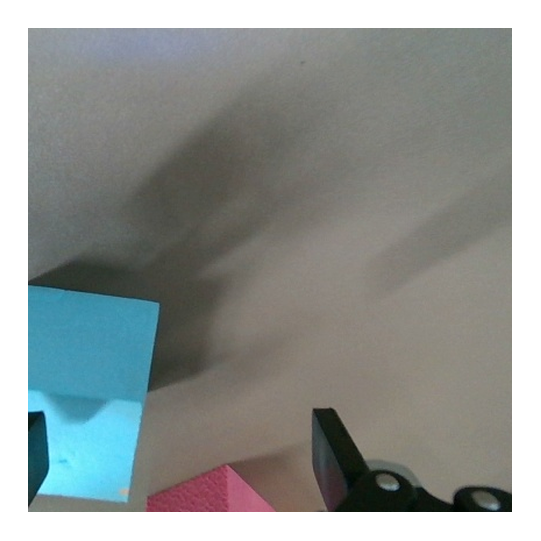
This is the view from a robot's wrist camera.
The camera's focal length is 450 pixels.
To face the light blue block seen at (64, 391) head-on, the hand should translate 3.9 cm left and 1.3 cm up.
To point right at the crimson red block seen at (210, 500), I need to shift 1.1 cm right and 8.8 cm down.
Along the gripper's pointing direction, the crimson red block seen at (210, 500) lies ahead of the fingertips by 7.5 cm.
